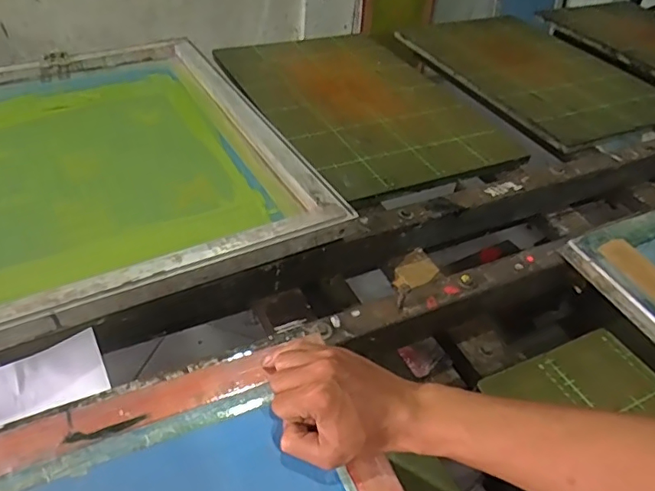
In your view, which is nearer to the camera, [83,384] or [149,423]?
[149,423]

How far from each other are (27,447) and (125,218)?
1.054 ft

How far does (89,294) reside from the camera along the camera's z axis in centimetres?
52.2

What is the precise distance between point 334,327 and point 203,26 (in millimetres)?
2243

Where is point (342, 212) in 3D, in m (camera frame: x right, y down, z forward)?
(0.018, -0.040, 0.633)

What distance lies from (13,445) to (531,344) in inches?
25.47

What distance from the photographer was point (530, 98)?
1076mm

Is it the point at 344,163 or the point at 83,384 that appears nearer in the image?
the point at 83,384

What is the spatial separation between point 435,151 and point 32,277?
64.3 centimetres

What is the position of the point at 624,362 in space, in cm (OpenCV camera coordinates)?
(34.6, 13.7, 63.0)

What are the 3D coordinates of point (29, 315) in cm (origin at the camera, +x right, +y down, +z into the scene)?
(-28.5, 6.7, 50.1)

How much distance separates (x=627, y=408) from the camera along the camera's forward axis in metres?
0.58

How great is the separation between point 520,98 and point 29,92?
932mm

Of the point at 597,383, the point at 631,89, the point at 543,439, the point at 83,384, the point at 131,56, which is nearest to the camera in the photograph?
the point at 543,439

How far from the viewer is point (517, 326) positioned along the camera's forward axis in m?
1.39

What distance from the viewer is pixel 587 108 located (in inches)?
43.17

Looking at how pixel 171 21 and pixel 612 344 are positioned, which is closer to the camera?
pixel 612 344

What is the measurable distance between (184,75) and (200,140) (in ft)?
0.85

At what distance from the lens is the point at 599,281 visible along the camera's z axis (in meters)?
0.65

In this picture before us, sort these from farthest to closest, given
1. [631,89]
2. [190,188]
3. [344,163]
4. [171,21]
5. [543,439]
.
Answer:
[171,21], [631,89], [344,163], [190,188], [543,439]

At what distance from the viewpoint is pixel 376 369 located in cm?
44.9

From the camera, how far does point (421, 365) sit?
3.295 feet

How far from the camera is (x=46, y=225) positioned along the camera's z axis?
65.3 cm
